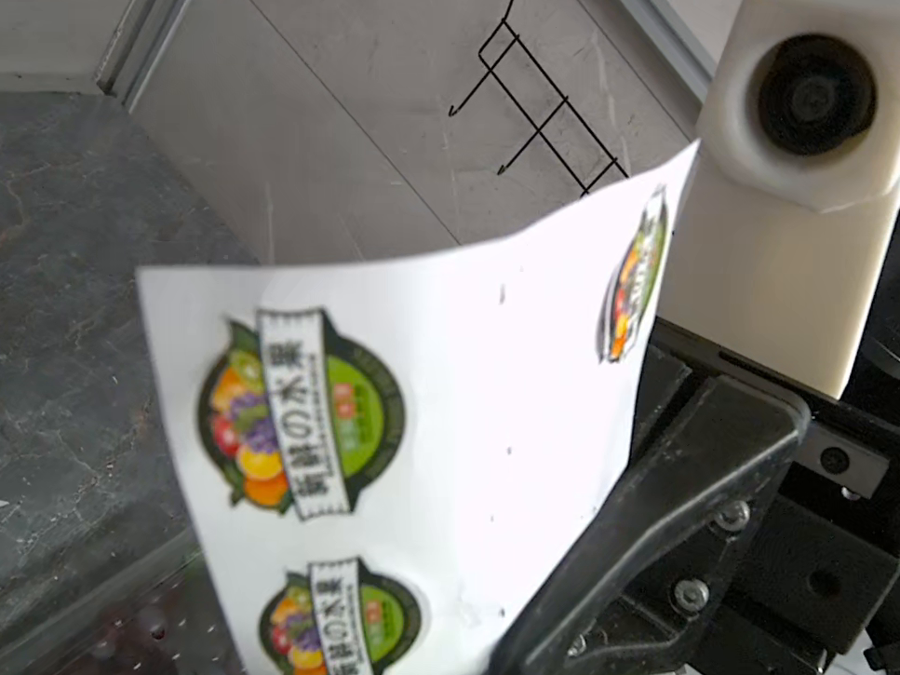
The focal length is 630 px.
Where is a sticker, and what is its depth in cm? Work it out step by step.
Position in the image: (302, 401)
Edges: (202, 389), (402, 435)
Apparent size = √((402 - 202)² + (435 - 389)²) = 205 px
True size ≈ 1.8 cm
Depth = focal length · true size / apparent size = 630 · 1.8 / 205 = 5.5 cm
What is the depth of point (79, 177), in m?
0.612
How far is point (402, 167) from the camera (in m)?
0.723
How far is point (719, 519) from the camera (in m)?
0.128
